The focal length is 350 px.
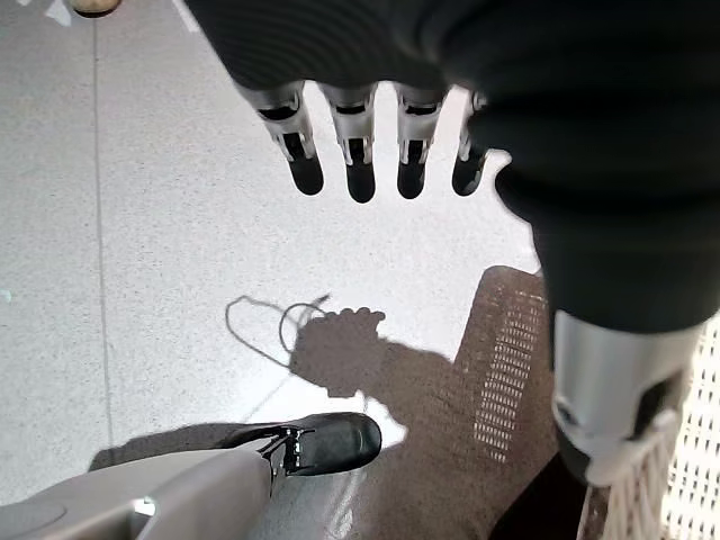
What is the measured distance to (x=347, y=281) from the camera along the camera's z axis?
0.526 metres

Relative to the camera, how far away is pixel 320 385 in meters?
0.489

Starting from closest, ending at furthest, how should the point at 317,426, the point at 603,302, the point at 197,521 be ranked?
1. the point at 603,302
2. the point at 197,521
3. the point at 317,426

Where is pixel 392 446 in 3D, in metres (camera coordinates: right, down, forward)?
(0.033, 0.211, 0.477)

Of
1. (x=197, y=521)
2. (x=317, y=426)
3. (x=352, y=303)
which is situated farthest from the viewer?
(x=352, y=303)

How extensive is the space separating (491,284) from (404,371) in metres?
0.192

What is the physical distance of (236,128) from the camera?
575mm

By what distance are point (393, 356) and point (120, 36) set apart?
71.0 cm

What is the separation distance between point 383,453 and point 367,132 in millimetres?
432

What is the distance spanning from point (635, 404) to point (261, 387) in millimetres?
467

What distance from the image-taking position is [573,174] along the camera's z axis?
5.5cm

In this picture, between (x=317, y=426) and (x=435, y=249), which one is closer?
(x=317, y=426)

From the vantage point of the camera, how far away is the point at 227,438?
45.7 cm

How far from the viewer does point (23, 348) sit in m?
0.454

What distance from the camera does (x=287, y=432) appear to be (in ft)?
1.365

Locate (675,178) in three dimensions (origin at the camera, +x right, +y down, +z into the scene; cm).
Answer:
(4.3, -1.6, 4.9)

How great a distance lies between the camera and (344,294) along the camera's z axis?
52.1 cm

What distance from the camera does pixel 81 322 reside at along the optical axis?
471 mm

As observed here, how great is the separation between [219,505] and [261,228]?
16.00 inches

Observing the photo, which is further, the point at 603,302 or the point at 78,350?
the point at 78,350

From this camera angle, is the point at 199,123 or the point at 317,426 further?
the point at 199,123

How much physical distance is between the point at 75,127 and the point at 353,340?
540 millimetres

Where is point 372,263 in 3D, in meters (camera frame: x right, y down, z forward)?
(0.008, -0.040, 0.537)
